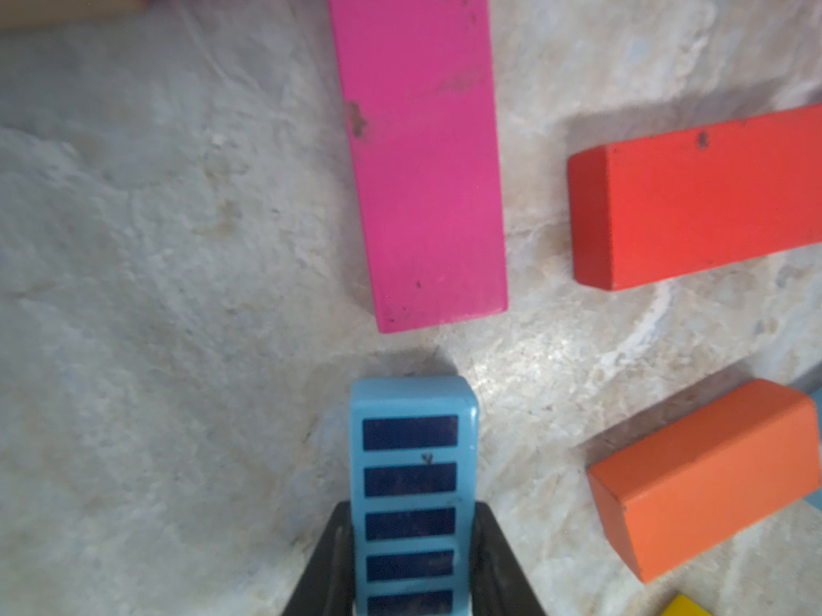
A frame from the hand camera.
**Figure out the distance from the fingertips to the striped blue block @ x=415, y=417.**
About 3.3 cm

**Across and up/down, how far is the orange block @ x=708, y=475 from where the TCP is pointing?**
Right: 7.9 cm / up: 0.8 cm

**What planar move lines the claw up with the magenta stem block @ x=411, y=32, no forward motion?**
Left: 0.0 cm / up: 10.1 cm

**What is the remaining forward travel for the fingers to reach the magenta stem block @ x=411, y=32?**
About 1.7 cm

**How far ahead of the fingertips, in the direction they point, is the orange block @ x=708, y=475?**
About 0.5 cm

